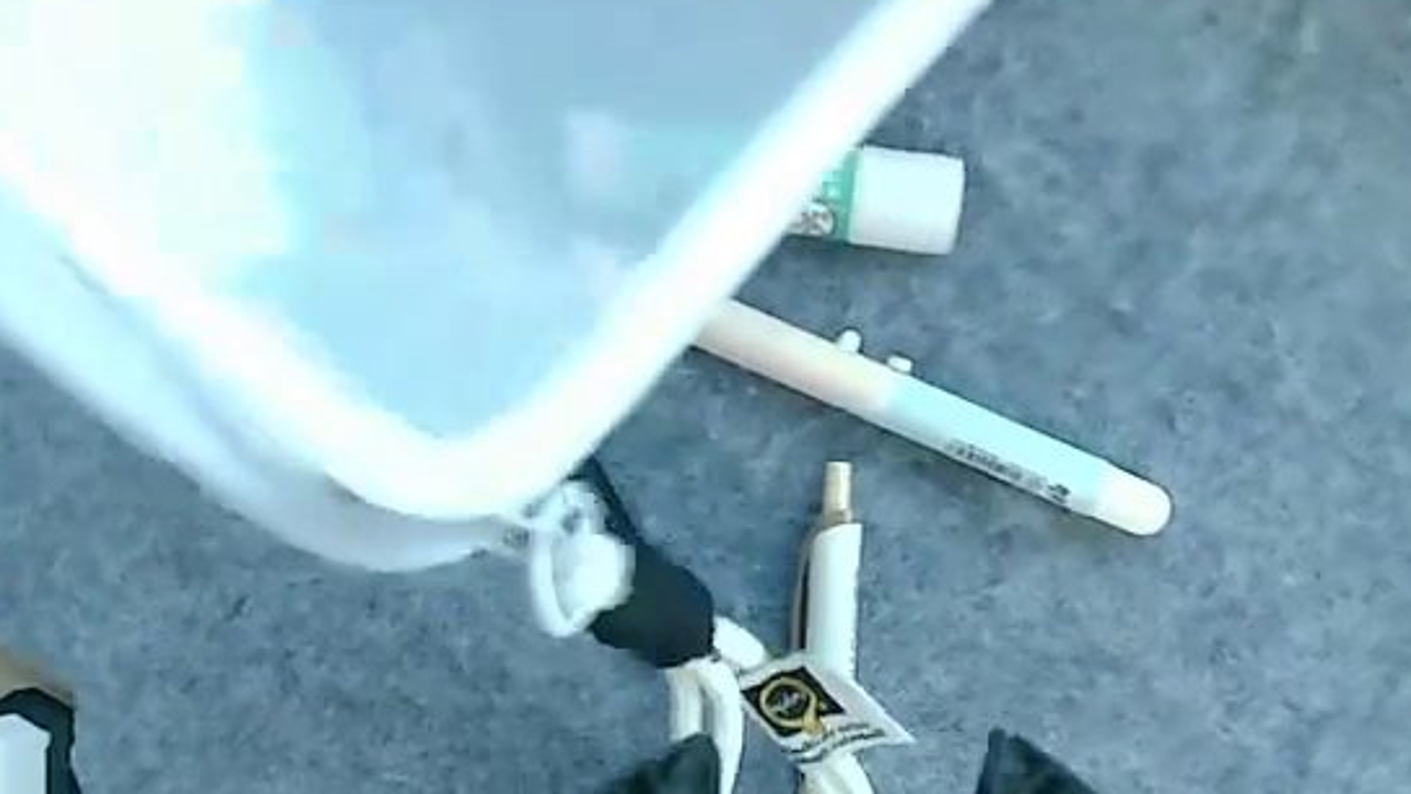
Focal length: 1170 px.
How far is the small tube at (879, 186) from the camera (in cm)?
23.6
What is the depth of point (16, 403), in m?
0.256
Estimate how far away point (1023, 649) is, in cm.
25.7
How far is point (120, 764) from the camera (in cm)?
25.5
